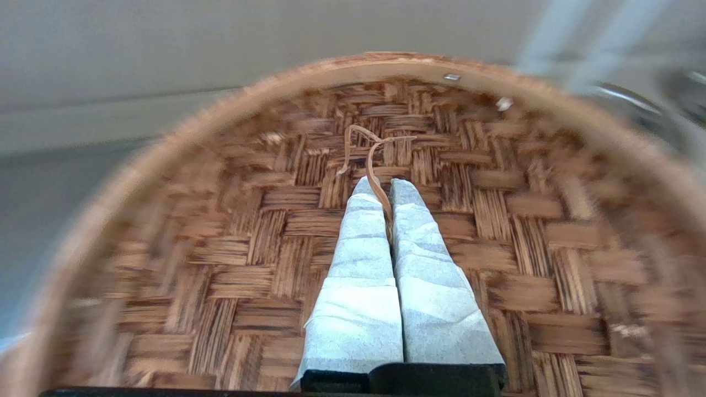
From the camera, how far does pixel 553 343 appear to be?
0.14m

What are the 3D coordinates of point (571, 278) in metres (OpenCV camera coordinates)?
(0.095, 0.033, 0.154)

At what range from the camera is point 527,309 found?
0.487 feet

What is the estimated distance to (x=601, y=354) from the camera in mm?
139

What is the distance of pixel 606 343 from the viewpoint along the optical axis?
0.464ft

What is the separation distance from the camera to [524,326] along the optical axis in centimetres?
14.5

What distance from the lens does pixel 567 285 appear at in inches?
6.01

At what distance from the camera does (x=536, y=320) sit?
0.15 m

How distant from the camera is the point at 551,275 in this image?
6.10 inches

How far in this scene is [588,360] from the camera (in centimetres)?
13.9
